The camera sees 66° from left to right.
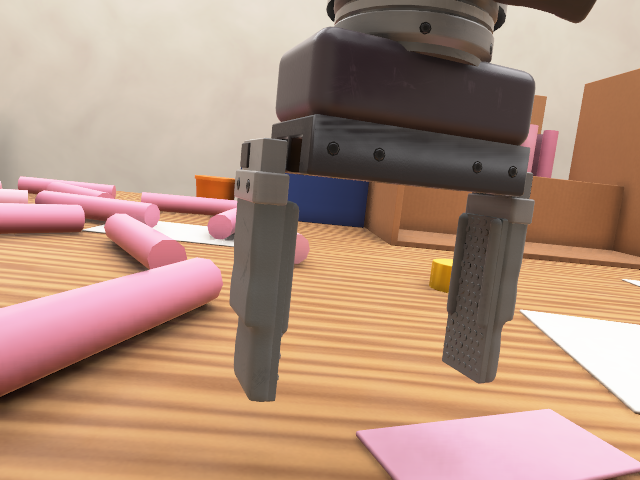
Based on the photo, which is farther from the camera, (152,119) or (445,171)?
(152,119)

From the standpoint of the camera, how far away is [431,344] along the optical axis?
1.296 ft

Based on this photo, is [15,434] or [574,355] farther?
[574,355]

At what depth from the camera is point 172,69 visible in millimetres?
2411

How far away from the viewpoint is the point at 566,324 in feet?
1.62

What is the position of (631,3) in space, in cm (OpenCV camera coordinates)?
(161.0, -122.3, 253.3)

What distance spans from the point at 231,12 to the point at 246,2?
8.8 cm

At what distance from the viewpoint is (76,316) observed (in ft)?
0.88

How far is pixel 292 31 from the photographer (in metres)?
2.43

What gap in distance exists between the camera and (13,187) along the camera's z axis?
95.79 inches

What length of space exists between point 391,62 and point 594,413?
0.836 feet

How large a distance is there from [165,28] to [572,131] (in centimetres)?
215.3

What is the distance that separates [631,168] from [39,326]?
4.528ft

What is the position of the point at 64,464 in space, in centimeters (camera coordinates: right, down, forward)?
(-10.2, 9.0, 19.6)

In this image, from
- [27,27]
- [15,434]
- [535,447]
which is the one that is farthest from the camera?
[27,27]

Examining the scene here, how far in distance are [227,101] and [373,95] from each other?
2422mm

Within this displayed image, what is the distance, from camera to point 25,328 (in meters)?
0.24

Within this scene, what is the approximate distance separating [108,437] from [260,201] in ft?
0.44

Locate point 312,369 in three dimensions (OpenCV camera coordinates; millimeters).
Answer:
(-5, 84, 318)

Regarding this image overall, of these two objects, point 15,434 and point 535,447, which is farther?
point 535,447

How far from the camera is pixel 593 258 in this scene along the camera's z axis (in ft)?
3.42

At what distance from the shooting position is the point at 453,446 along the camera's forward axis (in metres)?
0.24

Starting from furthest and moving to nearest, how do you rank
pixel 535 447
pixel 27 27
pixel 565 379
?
pixel 27 27 → pixel 565 379 → pixel 535 447
